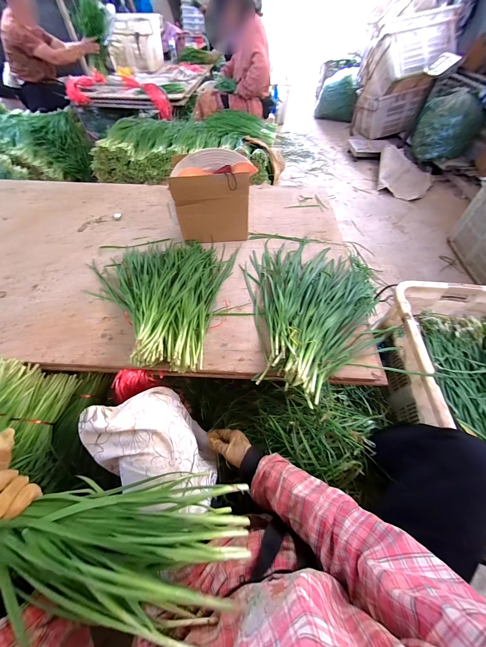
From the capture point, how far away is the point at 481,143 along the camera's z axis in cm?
165.1

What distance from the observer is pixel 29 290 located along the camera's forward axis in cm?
68.4

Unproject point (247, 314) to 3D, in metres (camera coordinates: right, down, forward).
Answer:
(0.013, -0.025, 0.634)

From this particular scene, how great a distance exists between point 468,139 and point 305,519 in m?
2.77

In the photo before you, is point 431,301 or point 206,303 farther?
point 431,301

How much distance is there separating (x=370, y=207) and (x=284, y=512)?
6.239ft

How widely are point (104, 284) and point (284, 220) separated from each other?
66.4 cm

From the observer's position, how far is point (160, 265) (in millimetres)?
704

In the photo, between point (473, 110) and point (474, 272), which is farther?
point (473, 110)

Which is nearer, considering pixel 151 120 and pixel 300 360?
pixel 300 360

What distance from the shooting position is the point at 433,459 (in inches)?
17.57

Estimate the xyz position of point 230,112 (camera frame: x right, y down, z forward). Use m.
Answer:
(-0.087, -1.463, 1.604)

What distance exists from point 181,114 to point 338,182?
137.8 cm

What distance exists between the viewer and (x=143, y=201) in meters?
0.97

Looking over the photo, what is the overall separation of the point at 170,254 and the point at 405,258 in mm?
1415

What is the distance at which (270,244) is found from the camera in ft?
2.65

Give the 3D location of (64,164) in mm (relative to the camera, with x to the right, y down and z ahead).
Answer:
(-1263, -1129, 1637)

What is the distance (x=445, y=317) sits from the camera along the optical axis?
2.570 feet

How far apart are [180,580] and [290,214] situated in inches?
40.16

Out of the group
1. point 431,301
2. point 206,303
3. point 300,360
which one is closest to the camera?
point 300,360

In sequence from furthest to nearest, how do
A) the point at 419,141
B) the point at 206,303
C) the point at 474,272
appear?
the point at 419,141 → the point at 474,272 → the point at 206,303

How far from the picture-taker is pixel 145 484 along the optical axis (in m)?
0.38

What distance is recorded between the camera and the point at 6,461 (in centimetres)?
28.2
